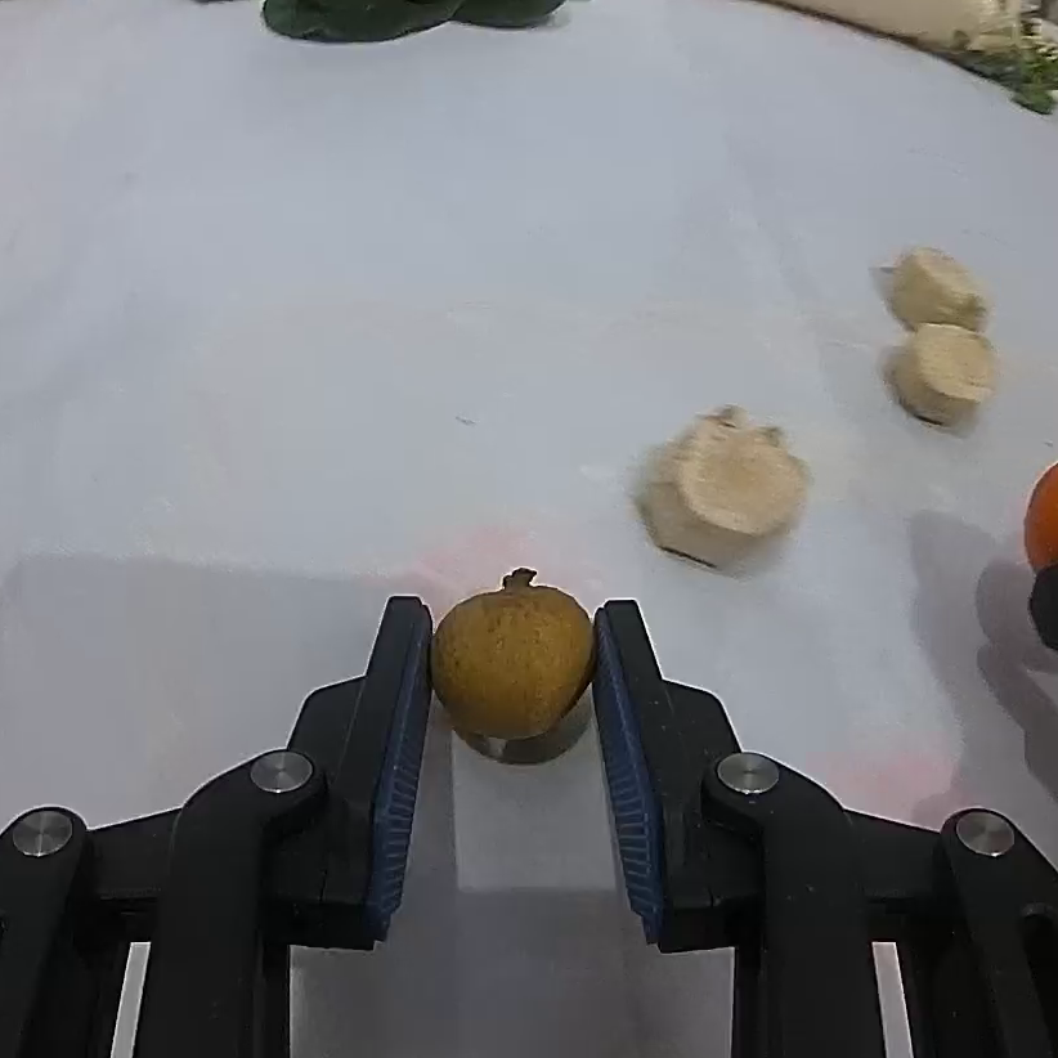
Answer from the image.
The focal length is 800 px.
The small yellow-brown fruit located at (514, 653) has a width of 1.0 in.
Measured from the camera, the small yellow-brown fruit located at (514, 653) is 4.3 in away.
